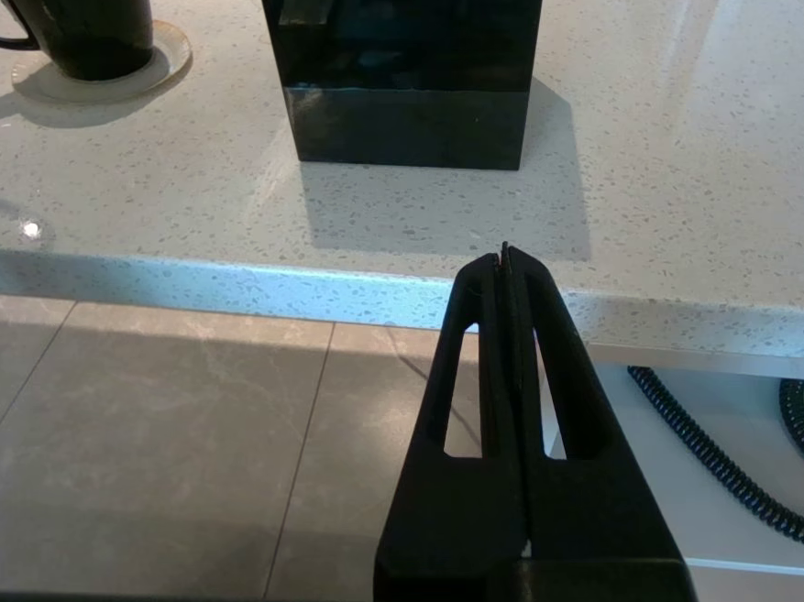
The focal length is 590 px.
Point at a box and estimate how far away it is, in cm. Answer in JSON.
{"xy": [405, 53], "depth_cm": 27.5}
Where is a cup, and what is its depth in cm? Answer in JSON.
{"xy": [83, 13], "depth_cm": 36.1}
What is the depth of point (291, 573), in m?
1.020
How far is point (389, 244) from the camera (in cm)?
30.8
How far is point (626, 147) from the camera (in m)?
0.366
